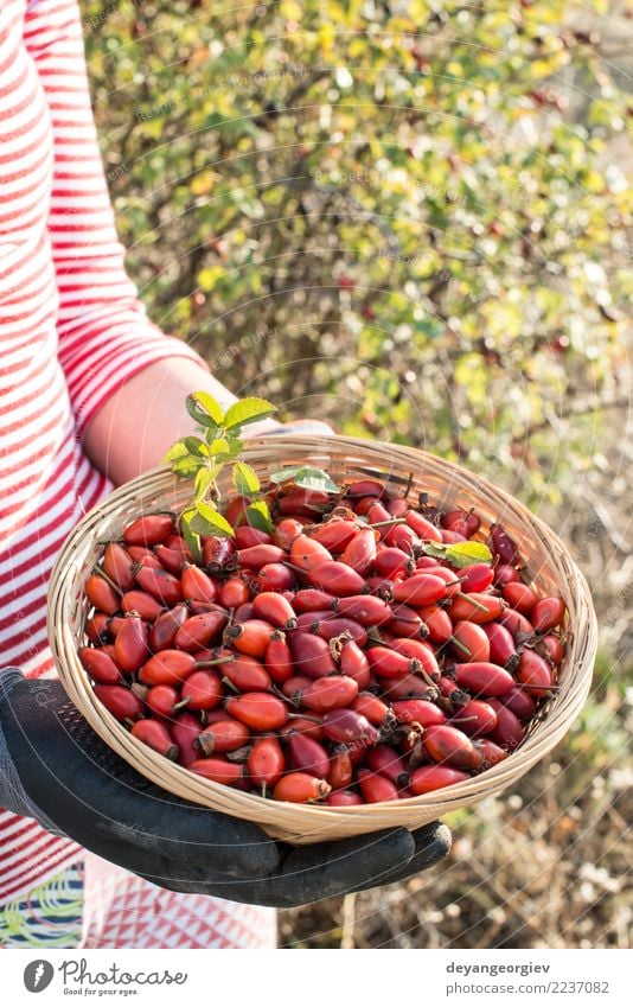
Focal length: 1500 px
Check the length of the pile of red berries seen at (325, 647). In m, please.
0.211 meters

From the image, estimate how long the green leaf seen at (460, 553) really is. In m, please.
0.031 meters

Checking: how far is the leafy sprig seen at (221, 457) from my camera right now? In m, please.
0.694 meters

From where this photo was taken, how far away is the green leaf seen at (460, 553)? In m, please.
0.696 meters

